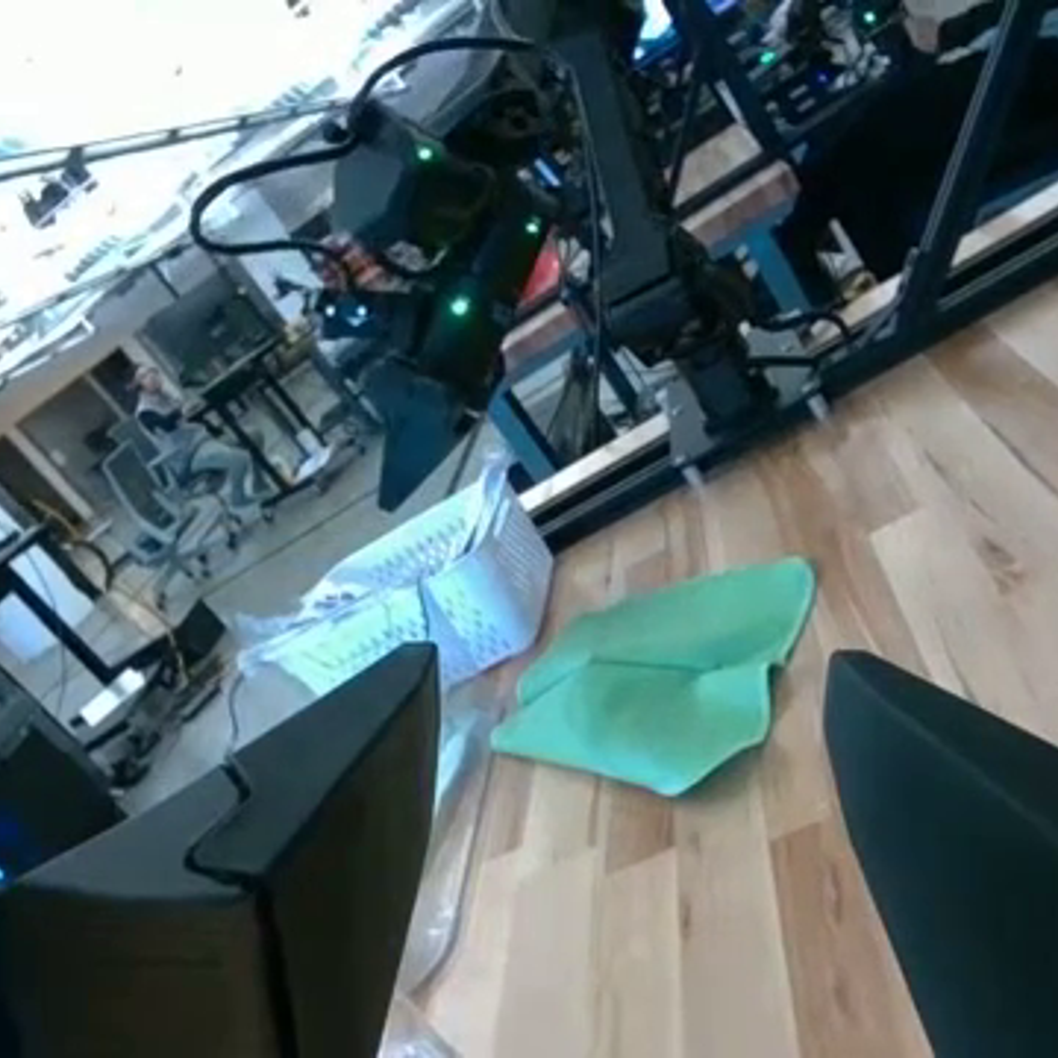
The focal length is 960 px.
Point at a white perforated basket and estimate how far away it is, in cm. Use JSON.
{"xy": [456, 571], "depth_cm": 63.6}
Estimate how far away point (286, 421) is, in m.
5.43
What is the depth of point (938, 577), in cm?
47.2
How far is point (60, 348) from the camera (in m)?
4.98
